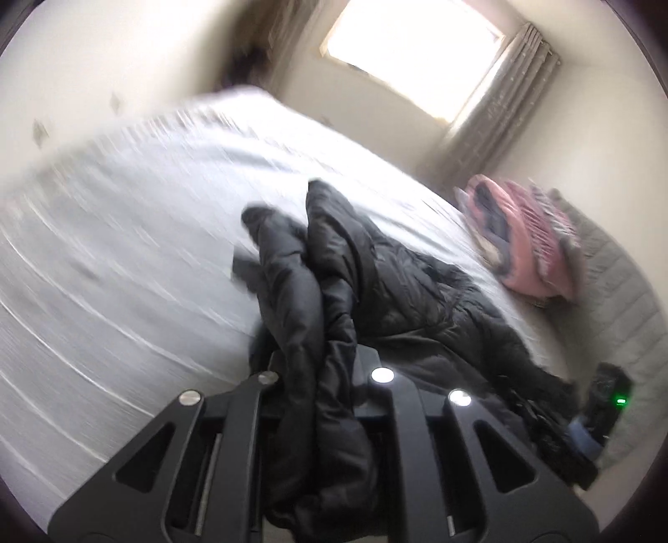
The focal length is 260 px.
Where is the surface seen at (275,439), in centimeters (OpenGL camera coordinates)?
(-1.4, -5.1, -6.4)

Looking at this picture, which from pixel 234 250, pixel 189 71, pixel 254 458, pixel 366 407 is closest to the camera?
pixel 254 458

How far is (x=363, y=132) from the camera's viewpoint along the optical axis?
2.123 m

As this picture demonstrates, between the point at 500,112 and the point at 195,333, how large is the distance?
2.640 m

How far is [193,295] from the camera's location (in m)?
0.273

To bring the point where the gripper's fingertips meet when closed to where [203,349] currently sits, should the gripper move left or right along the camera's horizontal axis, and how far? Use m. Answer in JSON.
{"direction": "left", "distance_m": 0.124}

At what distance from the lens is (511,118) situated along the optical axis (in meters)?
1.582

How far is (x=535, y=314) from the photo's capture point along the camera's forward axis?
2.906 ft

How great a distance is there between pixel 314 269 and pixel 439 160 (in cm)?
248.9

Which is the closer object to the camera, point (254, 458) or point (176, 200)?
point (254, 458)

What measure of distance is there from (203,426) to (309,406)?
3.4 centimetres

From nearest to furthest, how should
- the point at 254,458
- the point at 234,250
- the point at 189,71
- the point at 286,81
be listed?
1. the point at 254,458
2. the point at 234,250
3. the point at 189,71
4. the point at 286,81

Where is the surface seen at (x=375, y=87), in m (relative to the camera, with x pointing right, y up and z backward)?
(0.477, 1.630, -1.837)

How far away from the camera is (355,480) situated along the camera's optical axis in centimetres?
5.8

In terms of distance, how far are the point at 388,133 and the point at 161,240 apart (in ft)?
7.715

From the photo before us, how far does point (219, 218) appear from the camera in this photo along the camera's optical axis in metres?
0.388

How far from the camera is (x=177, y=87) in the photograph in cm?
113.9

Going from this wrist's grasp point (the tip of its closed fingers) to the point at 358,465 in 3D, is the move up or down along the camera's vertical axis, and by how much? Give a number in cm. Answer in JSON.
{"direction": "down", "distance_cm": 2.4}

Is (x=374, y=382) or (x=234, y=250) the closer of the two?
(x=374, y=382)

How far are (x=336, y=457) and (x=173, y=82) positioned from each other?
182.5cm

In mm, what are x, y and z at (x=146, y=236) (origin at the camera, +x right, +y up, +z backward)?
(-233, 45, -282)

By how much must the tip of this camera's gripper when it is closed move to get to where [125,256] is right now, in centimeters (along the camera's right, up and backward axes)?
(-23.7, 5.2, -11.3)

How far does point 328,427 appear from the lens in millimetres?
67

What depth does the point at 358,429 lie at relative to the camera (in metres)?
0.067

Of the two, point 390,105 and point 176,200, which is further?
point 390,105

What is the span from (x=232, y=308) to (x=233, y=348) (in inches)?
1.98

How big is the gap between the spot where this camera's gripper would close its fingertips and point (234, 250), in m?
0.263
